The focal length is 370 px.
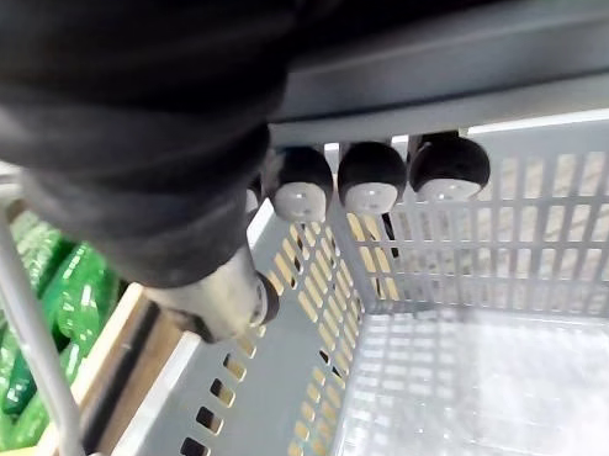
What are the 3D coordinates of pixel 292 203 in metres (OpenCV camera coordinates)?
(-0.003, -0.007, 0.109)

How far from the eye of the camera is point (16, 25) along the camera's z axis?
3.8cm

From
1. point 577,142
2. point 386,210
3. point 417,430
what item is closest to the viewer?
point 386,210

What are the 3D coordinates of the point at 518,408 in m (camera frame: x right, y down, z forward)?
(0.164, 0.139, 0.290)

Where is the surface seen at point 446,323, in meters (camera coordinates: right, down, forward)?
(0.133, 0.089, 0.352)

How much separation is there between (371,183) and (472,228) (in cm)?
21.5

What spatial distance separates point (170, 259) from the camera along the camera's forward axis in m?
0.07

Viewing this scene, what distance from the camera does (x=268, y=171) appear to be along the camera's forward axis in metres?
0.10

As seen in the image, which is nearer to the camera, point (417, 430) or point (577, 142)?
point (577, 142)

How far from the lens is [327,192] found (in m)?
0.11

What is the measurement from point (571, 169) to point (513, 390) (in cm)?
17.8

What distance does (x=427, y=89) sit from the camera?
7.4 centimetres

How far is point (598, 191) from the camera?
0.24 metres

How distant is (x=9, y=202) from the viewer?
9.3 centimetres

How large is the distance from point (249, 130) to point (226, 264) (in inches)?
1.24

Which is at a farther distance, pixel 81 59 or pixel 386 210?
pixel 386 210

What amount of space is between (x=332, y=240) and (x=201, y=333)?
0.24 m

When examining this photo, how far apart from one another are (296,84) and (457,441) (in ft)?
1.02

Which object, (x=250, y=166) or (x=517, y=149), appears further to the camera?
(x=517, y=149)

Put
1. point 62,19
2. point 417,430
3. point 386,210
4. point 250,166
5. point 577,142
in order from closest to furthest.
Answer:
point 62,19
point 250,166
point 386,210
point 577,142
point 417,430

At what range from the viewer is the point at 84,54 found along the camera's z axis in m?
0.04

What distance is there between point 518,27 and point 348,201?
0.06 m

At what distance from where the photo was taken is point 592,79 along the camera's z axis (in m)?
0.07
